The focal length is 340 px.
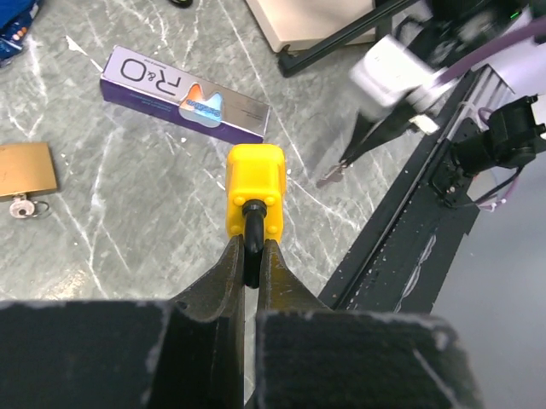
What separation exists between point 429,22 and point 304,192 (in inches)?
9.30

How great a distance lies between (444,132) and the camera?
0.613m

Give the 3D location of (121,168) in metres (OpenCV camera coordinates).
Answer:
(-0.166, -0.042, 0.367)

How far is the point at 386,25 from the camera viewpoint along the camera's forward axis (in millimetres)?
510

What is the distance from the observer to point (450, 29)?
278mm

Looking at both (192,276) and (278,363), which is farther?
(192,276)

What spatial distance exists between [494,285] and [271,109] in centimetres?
46.6

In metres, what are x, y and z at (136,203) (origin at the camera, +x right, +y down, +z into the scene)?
(-0.148, -0.004, 0.365)

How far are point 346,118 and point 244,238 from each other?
0.434 metres

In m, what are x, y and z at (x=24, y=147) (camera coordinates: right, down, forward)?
(-0.240, -0.057, 0.320)

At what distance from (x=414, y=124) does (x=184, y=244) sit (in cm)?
26.3

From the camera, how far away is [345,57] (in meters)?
0.556

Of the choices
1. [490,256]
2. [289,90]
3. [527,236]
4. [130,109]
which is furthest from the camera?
[527,236]

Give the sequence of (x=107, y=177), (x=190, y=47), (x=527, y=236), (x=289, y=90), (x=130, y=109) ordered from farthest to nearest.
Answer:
(x=527, y=236), (x=289, y=90), (x=190, y=47), (x=130, y=109), (x=107, y=177)

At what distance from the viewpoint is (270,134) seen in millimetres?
457

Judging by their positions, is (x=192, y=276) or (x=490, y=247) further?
(x=490, y=247)

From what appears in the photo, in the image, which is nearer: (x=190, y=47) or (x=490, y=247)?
(x=190, y=47)

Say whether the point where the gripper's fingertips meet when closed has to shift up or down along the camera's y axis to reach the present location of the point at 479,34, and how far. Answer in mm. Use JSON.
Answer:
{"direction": "up", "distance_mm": 160}

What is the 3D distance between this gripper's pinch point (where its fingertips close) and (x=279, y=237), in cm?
1.2

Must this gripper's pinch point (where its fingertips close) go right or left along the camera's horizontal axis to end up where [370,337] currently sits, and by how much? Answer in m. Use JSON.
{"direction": "right", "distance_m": 0.016}

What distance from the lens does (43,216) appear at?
0.326 meters

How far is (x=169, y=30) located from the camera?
436 millimetres

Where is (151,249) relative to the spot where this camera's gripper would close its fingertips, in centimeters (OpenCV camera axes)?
(-12.4, 2.8, 20.9)

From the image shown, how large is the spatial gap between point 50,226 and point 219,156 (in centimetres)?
19.7

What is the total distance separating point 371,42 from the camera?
592 millimetres

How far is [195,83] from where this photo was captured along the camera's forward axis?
386mm

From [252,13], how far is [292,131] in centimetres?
19.7
